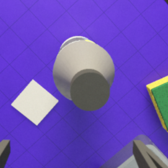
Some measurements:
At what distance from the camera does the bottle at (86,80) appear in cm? 15 cm
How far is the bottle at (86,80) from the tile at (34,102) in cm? 23 cm
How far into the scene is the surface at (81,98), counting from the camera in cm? 15 cm
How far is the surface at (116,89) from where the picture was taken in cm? 37 cm
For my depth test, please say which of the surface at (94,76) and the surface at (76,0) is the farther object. The surface at (76,0)
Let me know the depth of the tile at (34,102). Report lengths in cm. 36 cm
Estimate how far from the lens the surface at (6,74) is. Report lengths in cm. 35 cm
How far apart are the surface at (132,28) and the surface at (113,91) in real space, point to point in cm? 12 cm
